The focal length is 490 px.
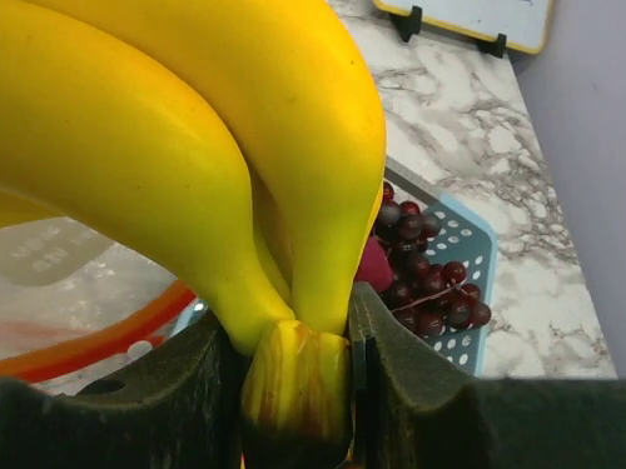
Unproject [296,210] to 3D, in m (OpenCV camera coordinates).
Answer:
(-0.003, -0.005, 0.100)

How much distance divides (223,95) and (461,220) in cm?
34.7

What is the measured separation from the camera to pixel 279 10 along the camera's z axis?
3.49 inches

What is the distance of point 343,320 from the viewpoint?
11.4cm

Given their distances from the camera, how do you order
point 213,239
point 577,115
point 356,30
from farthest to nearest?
1. point 577,115
2. point 356,30
3. point 213,239

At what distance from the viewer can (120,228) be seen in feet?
0.272

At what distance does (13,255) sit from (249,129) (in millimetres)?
290

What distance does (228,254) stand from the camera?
0.092 m

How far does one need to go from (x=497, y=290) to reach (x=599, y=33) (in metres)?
0.381

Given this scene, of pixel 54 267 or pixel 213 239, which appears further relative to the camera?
pixel 54 267

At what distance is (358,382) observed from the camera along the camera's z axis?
10.2 centimetres

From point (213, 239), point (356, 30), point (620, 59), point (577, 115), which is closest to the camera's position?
point (213, 239)

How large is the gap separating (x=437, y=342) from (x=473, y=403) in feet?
1.249

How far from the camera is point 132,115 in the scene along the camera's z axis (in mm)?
79

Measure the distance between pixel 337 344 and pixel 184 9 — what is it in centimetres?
7.1

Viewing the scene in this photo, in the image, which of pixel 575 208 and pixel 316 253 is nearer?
pixel 316 253

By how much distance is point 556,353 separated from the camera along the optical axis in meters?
0.523

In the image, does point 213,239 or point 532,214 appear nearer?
point 213,239

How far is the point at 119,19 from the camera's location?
0.085m

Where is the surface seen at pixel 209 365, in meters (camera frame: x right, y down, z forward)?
(-0.019, 0.024, 0.090)

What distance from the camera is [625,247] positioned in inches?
23.15

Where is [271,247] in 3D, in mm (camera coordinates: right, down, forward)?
(-9, 3, 110)

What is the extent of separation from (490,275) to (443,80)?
0.299 metres
